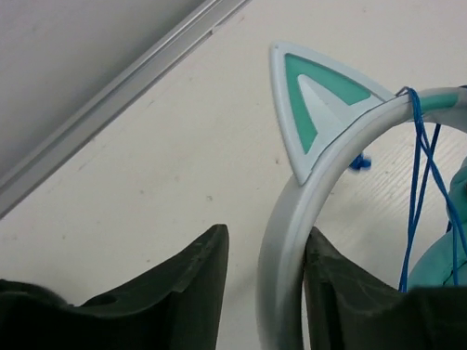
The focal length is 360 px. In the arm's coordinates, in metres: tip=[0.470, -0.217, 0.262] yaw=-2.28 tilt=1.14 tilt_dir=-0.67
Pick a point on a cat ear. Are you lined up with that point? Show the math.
Cat ear: at (316, 105)
Going straight down, the gripper lands at: (294, 266)
Error right in the image ≈ 0.023 m
Error up in the image ≈ 0.041 m
Image right, in the arm's axes = (cos(yaw), sin(yaw)) = (cos(-2.28), sin(-2.28)) = (-0.651, -0.759)
Image up, in the arm's axes = (-sin(yaw), cos(yaw)) = (0.759, -0.651)
Move = error right × image right + error up × image up = 0.023 × (-0.651, -0.759) + 0.041 × (0.759, -0.651) = (0.016, -0.044) m
New position = tip + move = (0.470, -0.217) + (0.016, -0.044) = (0.486, -0.261) m
Length of the move = √(0.016² + (-0.044)²) = 0.047 m
Lined up (within 0.02 m)? 0.047 ≥ 0.02, so no
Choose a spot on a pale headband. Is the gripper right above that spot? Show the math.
Pale headband: at (290, 282)
Going straight down, the gripper lands at: (294, 266)
Error right in the image ≈ 0.013 m
Error up in the image ≈ -0.021 m
Image right, in the arm's axes = (cos(yaw), sin(yaw)) = (cos(-2.28), sin(-2.28)) = (-0.651, -0.759)
Image up, in the arm's axes = (-sin(yaw), cos(yaw)) = (0.759, -0.651)
Move = error right × image right + error up × image up = 0.013 × (-0.651, -0.759) + (-0.021) × (0.759, -0.651) = (-0.024, 0.004) m
New position = tip + move = (0.470, -0.217) + (-0.024, 0.004) = (0.446, -0.213) m
Length of the move = √((-0.024)² + 0.004²) = 0.024 m
Lined up (within 0.02 m)? 0.024 ≥ 0.02, so no
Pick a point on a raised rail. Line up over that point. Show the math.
Raised rail: at (116, 105)
Going straight down, the gripper lands at: (294, 266)
Error right in the image ≈ -0.226 m
Error up in the image ≈ 0.204 m
Image right, in the arm's axes = (cos(yaw), sin(yaw)) = (cos(-2.28), sin(-2.28)) = (-0.651, -0.759)
Image up, in the arm's axes = (-sin(yaw), cos(yaw)) = (0.759, -0.651)
Move = error right × image right + error up × image up = -0.226 × (-0.651, -0.759) + 0.204 × (0.759, -0.651) = (0.302, 0.039) m
New position = tip + move = (0.470, -0.217) + (0.302, 0.039) = (0.772, -0.178) m
Length of the move = √(0.302² + 0.039²) = 0.305 m
Lined up before the move (within 0.02 m)? 0.305 ≥ 0.02, so no
